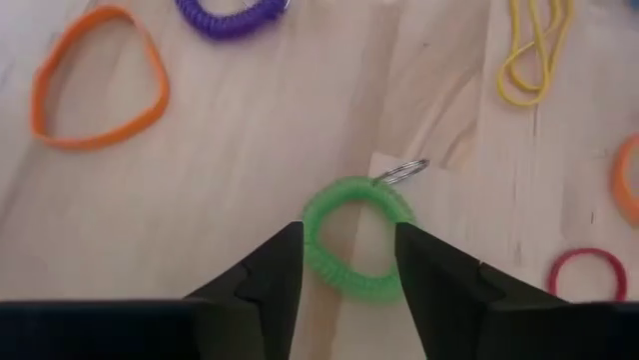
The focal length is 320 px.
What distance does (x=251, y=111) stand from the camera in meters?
0.142

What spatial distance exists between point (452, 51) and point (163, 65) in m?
0.137

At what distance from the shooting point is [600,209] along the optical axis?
0.149 m

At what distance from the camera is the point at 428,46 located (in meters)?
0.158

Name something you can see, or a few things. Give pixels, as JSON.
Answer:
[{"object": "green coil band", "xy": [356, 240]}, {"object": "orange band", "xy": [97, 90]}, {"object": "small metal ring", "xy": [401, 172]}]

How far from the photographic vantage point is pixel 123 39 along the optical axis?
0.144 m

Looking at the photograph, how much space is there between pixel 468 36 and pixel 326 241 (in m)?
0.125

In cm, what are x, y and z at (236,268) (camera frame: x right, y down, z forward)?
(-1.9, 1.9, 7.3)

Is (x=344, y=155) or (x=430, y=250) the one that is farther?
(x=344, y=155)

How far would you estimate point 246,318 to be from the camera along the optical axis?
0.171ft

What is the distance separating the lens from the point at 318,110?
0.478ft

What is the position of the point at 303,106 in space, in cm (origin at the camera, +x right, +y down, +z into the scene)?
(-0.9, -3.4, 14.5)

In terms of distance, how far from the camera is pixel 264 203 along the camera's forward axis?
135 mm

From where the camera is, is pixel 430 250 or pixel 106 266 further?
pixel 106 266

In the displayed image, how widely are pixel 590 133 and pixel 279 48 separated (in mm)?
157

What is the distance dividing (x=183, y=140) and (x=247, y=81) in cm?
3.8

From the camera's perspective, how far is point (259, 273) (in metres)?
0.070

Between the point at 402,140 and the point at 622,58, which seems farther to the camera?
the point at 622,58
